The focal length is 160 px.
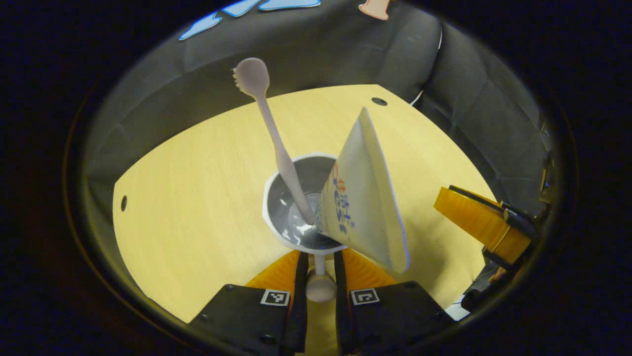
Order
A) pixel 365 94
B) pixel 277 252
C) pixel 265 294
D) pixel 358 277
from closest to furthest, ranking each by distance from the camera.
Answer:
pixel 265 294 < pixel 358 277 < pixel 277 252 < pixel 365 94

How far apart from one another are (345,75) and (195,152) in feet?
1.668

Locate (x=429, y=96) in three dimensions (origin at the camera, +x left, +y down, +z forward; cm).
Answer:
(-54.4, -45.2, 49.1)

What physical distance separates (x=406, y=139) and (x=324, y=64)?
0.337 meters

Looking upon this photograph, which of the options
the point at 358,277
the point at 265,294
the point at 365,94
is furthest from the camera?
the point at 365,94

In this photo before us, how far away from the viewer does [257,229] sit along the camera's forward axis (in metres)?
0.225

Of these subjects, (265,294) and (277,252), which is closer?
(265,294)

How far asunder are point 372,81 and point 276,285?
0.651 m

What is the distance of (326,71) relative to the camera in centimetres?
36.4

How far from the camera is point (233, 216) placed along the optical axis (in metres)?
0.230

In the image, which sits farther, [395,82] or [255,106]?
[395,82]

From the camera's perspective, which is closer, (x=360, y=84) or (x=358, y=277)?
(x=358, y=277)

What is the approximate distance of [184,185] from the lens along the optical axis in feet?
0.812

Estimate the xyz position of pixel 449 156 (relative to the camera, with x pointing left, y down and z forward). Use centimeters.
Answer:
(-40.4, -7.9, 34.2)

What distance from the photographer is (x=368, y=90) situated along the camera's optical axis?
0.450m

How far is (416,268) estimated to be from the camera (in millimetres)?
194

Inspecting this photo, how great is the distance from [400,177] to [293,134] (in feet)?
0.816

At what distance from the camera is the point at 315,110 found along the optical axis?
37.1 cm

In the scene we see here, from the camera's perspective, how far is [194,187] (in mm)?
248

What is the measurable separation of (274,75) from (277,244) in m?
0.451

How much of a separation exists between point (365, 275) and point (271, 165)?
0.254m

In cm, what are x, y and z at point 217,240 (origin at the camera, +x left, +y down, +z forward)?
(16.4, 11.5, 20.4)

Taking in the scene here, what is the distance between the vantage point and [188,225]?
8.20 inches
